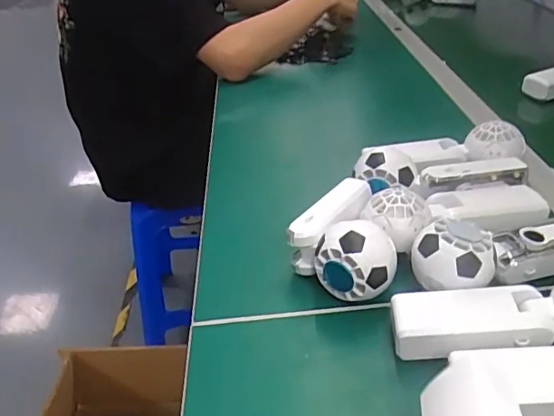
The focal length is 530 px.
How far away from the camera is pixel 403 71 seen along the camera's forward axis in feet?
3.171

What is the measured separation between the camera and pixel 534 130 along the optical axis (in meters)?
0.790

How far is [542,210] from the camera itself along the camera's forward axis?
1.554ft

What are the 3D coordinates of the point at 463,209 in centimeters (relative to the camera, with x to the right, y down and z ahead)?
(16.5, 0.2, 46.0)

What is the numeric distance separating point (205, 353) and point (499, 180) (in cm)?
32.0

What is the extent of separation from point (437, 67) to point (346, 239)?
950mm

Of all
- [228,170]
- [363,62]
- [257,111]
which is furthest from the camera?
[363,62]

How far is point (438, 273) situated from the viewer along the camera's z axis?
0.387 m

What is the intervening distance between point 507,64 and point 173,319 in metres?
1.158

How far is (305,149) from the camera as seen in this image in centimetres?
92.6

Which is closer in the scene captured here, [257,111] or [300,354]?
[300,354]

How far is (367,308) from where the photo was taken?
419 millimetres

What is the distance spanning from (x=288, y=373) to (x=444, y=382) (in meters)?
0.141

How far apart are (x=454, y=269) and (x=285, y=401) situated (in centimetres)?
15.5

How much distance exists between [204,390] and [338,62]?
0.731 meters

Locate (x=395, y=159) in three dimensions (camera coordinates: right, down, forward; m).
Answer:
(0.113, -0.047, 0.498)

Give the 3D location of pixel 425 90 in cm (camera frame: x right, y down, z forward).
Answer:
(27.0, -21.4, 95.3)

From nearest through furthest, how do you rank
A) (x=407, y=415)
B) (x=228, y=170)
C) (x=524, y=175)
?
(x=407, y=415) → (x=524, y=175) → (x=228, y=170)

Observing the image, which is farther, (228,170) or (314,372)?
(228,170)

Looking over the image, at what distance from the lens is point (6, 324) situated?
5.146ft

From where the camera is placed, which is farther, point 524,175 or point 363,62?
point 363,62

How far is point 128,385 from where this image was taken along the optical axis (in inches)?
37.70

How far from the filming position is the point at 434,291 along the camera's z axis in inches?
15.08
